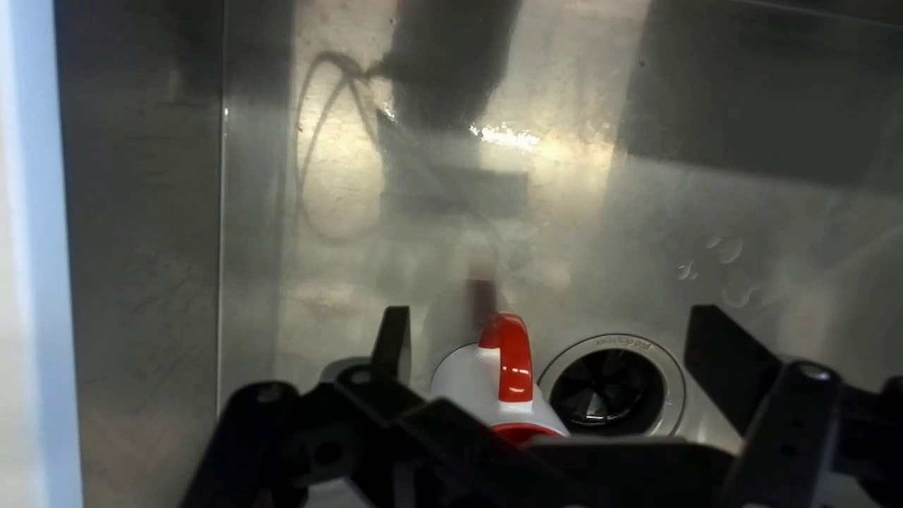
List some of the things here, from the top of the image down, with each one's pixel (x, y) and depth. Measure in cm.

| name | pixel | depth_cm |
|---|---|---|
| stainless steel sink | [609, 166] | 33.5 |
| white and red mug | [492, 378] | 31.3 |
| metal sink drain | [614, 384] | 40.6 |

